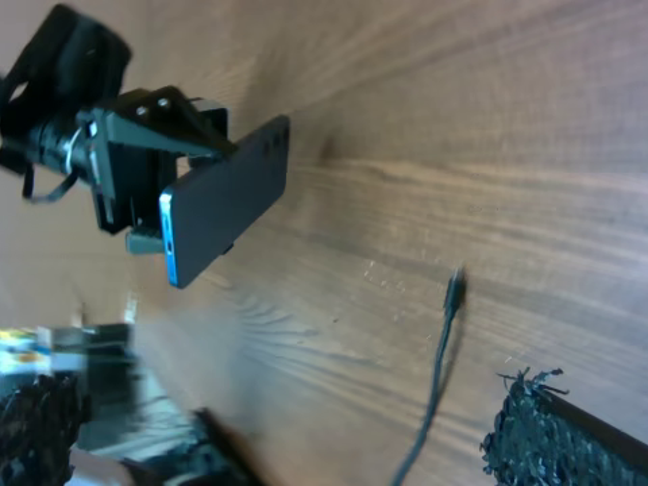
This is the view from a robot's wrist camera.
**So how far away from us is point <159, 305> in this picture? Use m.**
0.779 m

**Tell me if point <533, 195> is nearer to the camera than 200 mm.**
no

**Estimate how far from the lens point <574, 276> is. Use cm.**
24.8 cm

